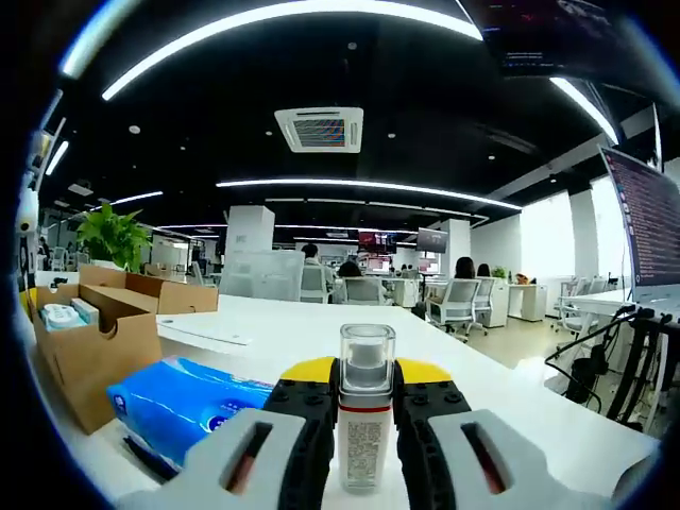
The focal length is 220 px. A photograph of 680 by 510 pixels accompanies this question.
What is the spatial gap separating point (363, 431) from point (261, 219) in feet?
16.820

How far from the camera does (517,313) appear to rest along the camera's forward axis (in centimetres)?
332.8

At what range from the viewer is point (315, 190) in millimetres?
4076

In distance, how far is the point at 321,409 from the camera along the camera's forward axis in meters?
0.066

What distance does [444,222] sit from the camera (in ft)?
15.806

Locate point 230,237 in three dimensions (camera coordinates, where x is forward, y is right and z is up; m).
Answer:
(4.509, -2.911, 0.502)

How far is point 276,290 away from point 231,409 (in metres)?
0.989

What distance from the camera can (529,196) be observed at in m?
3.525

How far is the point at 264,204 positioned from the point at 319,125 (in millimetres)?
3044

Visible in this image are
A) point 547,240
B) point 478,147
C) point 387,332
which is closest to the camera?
point 387,332

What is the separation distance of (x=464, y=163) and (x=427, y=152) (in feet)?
2.191

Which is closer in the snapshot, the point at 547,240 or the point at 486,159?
the point at 486,159

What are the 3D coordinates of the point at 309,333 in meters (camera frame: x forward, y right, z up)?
(0.500, -0.113, -0.173)

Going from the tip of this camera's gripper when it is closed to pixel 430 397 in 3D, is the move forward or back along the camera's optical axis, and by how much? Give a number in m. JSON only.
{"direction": "back", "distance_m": 0.057}

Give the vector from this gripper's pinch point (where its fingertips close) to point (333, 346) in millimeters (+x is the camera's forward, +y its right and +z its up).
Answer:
(288, -60, -116)

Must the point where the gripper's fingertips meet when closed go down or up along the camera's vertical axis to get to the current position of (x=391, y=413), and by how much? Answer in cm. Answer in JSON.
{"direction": "down", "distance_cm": 1.8}

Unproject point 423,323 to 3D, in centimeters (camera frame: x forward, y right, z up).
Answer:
(64.0, 19.8, -19.4)

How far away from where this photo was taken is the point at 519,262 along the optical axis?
3946 mm

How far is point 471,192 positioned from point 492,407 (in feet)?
14.486

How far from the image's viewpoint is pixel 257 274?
3.439 feet

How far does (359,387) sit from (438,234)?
11.472 ft

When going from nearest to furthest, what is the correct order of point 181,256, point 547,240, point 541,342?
point 541,342 < point 547,240 < point 181,256

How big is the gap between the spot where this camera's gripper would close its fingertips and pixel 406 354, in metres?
0.298

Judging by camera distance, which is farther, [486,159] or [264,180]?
[264,180]

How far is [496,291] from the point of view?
121.26 inches

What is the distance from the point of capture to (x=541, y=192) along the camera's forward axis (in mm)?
3300

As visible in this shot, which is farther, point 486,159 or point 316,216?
point 316,216
